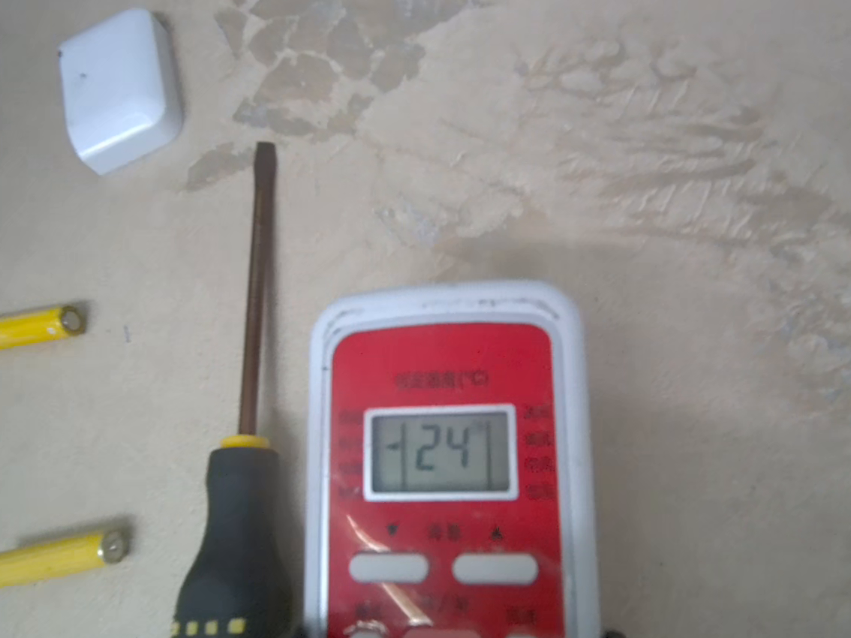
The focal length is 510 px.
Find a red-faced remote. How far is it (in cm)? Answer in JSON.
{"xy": [444, 484], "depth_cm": 8.7}
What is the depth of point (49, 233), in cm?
18.8
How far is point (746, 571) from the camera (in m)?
0.122
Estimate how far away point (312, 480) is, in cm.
9.1
